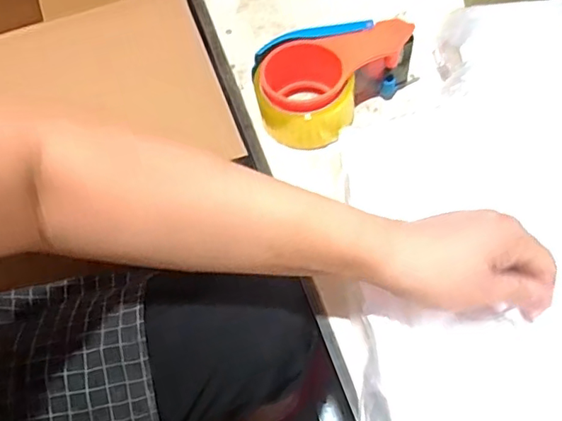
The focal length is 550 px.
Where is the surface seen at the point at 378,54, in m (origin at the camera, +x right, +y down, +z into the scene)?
(0.089, -0.141, 0.517)

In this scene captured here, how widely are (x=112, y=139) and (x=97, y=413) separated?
220mm

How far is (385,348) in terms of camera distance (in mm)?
403

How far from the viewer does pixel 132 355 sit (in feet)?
1.365

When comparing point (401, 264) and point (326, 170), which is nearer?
point (401, 264)

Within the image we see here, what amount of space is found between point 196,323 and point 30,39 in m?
0.401

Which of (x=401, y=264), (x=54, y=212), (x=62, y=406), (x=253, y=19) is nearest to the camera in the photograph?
(x=54, y=212)

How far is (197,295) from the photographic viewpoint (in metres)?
0.442

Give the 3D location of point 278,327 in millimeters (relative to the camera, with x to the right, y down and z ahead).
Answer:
(-2, 94, 437)

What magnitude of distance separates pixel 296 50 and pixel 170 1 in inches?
7.48

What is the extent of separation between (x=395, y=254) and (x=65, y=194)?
7.76 inches

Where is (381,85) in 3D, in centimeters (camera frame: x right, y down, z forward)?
(10.0, -12.4, 56.2)

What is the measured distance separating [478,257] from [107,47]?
51.5cm

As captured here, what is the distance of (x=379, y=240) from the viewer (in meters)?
0.344

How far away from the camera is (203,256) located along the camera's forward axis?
0.343 meters

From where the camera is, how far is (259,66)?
529mm

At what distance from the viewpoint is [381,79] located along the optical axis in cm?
56.1

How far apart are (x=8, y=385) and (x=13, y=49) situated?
0.399 m

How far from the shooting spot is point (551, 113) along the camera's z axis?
1.643ft

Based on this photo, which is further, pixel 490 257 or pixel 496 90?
pixel 496 90

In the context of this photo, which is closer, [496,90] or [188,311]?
[188,311]

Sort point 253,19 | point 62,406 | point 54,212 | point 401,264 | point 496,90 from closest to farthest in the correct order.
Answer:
1. point 54,212
2. point 401,264
3. point 62,406
4. point 496,90
5. point 253,19

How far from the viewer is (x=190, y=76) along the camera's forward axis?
74.1 cm
